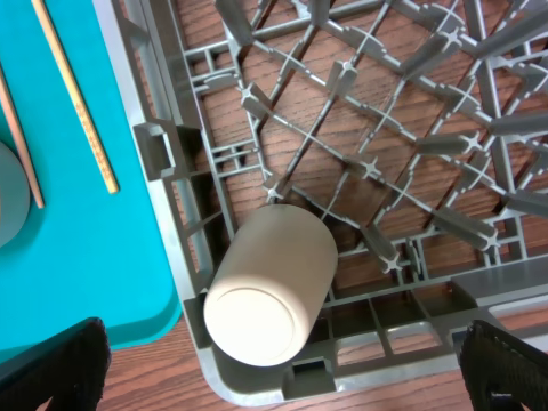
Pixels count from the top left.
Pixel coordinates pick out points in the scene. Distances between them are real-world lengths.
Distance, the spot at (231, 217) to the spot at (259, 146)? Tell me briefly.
Estimated: 58 millimeters.
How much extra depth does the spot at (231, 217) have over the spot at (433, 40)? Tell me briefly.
Approximately 99 millimeters.
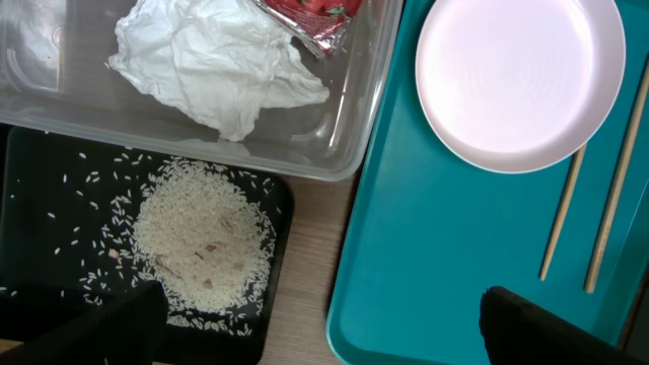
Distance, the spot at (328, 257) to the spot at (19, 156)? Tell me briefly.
Estimated: 293 millimeters.
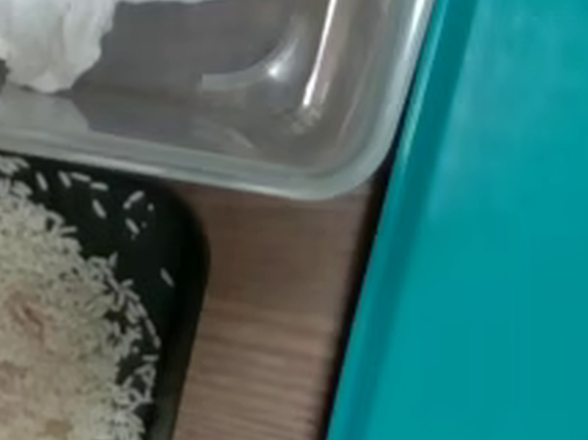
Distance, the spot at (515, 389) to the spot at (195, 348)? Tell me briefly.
Estimated: 118 millimeters.
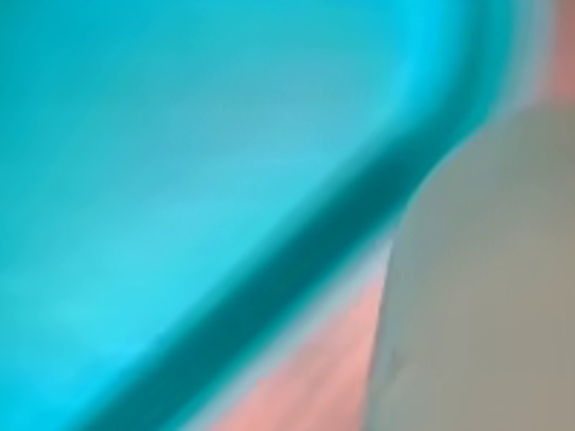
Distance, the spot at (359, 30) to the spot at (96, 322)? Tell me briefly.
Estimated: 100 millimeters.
